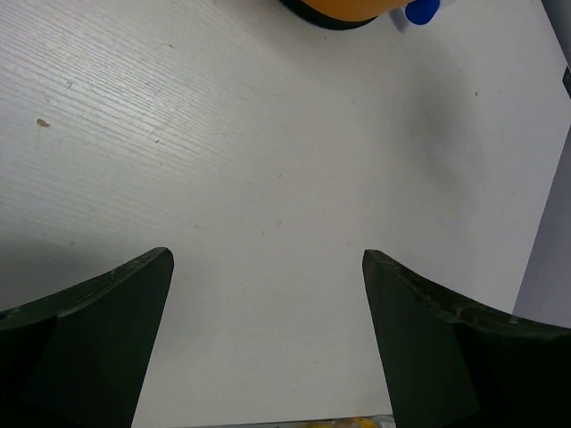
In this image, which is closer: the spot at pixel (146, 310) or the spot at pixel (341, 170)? the spot at pixel (146, 310)
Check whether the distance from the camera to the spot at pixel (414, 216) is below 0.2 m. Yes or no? no
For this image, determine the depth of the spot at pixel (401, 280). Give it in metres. 0.105 m
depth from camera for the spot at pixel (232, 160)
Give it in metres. 0.294 m
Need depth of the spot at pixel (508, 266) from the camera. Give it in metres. 0.663 m
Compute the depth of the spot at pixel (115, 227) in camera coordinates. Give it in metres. 0.250 m
